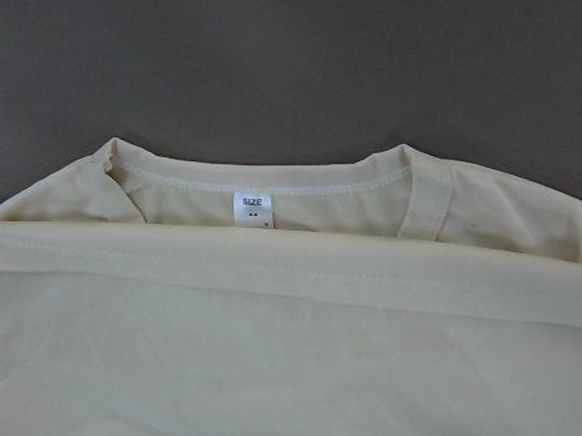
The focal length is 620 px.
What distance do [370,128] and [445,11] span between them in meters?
0.062

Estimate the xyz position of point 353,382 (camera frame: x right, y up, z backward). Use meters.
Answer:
(0.034, -0.090, -0.346)

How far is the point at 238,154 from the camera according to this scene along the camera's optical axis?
0.309 m

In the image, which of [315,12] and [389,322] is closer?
[315,12]

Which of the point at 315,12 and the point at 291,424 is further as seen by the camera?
the point at 291,424

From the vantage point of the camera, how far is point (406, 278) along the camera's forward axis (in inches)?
12.15

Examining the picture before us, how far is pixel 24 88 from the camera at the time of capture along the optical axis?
0.318 m

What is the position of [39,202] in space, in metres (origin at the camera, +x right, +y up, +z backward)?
(-0.140, 0.009, -0.344)

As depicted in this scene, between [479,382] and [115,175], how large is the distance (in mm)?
221

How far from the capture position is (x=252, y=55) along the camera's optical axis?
0.936 feet

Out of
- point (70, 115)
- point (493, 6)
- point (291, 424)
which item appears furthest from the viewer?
point (291, 424)

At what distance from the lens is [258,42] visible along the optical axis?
282 millimetres

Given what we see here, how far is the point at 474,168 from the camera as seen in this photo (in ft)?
0.940

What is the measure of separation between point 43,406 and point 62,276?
101mm

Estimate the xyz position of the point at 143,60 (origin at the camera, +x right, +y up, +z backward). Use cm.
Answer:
(-7.2, 7.7, -29.7)

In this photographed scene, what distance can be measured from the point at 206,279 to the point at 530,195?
0.170 m

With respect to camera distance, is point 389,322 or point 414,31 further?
point 389,322

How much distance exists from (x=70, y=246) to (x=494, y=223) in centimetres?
22.4

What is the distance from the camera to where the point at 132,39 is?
0.963 ft

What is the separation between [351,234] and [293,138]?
5.7 centimetres

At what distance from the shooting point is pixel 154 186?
0.327 meters

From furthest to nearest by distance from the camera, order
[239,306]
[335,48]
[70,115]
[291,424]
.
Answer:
[291,424]
[239,306]
[70,115]
[335,48]

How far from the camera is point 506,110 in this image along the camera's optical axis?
0.273 m
